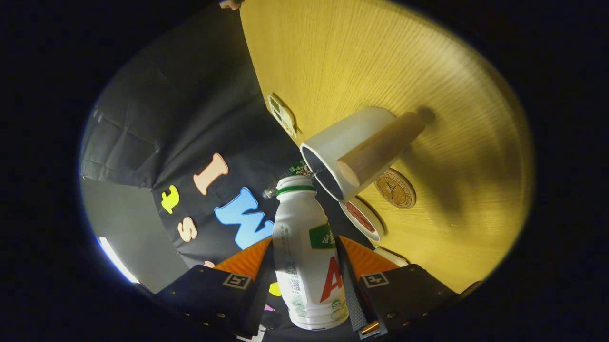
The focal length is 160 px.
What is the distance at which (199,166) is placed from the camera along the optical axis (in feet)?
2.963

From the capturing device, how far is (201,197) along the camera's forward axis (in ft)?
2.834

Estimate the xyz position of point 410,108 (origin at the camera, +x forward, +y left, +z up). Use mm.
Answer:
(96, -84, 65)

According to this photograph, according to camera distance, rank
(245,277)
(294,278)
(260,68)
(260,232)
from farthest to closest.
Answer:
(260,232) → (260,68) → (294,278) → (245,277)

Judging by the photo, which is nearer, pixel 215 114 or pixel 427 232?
pixel 427 232

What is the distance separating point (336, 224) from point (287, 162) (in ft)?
1.560

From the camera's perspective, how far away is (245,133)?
91.3 centimetres

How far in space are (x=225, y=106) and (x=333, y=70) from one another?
101.4 centimetres

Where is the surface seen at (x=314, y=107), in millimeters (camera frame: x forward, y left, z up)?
(259, -10, 146)

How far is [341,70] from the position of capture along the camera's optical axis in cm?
12.8

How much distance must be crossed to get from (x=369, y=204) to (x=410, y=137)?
0.277m

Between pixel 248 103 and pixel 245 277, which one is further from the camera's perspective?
pixel 248 103

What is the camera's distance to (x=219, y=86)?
2.444 ft

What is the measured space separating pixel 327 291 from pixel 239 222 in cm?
85.7

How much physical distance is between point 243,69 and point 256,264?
46.95 inches

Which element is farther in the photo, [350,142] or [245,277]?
[350,142]

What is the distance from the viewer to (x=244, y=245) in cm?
77.6

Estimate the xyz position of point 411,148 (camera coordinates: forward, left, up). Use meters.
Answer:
(0.128, -0.101, 0.032)

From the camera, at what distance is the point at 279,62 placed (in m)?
0.230

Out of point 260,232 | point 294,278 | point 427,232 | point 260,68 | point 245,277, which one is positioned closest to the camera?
point 245,277

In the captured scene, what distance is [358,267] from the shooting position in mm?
81

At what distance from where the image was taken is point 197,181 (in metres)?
0.888

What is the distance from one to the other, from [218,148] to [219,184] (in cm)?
27.7
